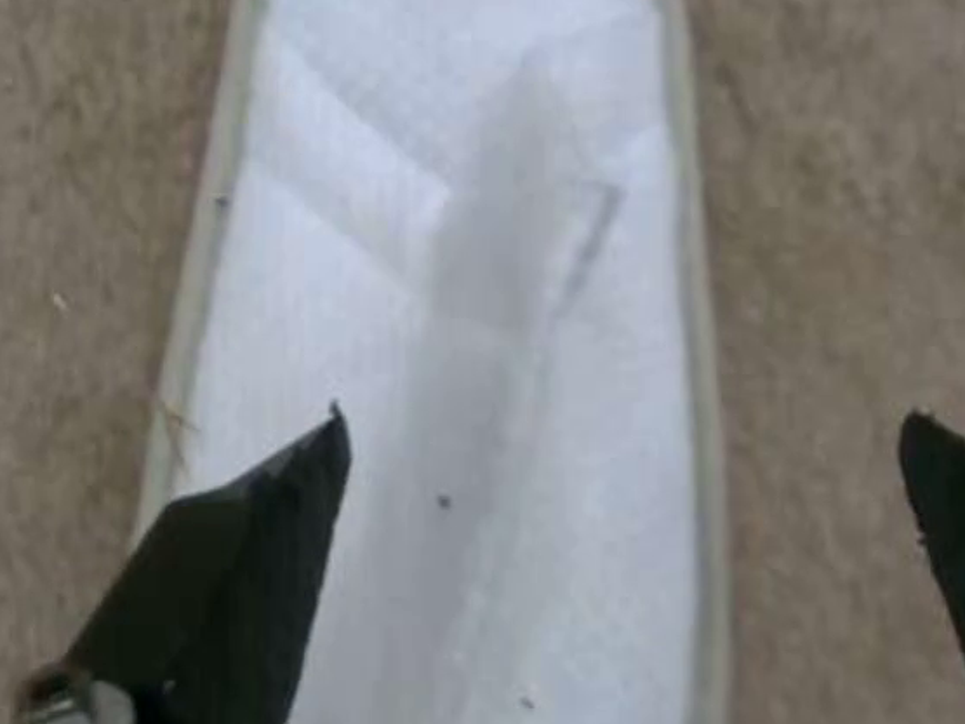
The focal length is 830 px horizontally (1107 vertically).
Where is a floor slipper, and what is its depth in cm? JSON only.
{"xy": [470, 420], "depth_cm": 16.1}
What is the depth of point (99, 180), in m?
0.162
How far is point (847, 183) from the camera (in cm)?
18.3
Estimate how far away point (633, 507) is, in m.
0.165
